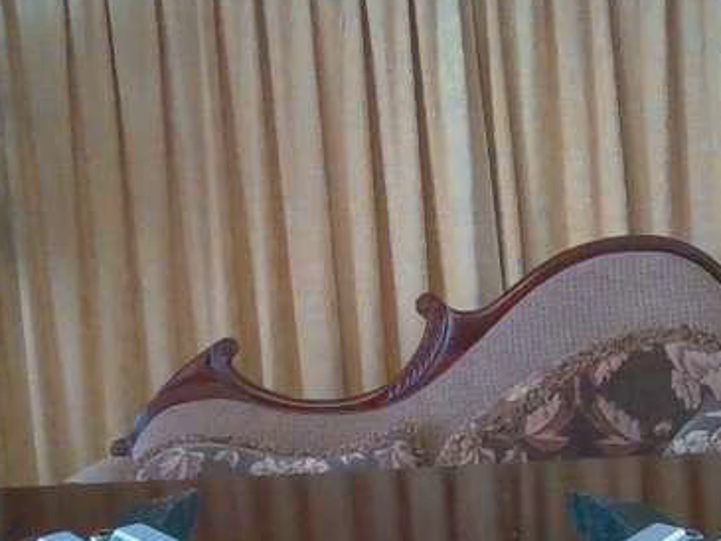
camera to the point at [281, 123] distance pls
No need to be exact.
2.62 metres
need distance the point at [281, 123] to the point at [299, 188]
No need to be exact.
0.23 metres
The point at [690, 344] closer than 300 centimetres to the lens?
yes
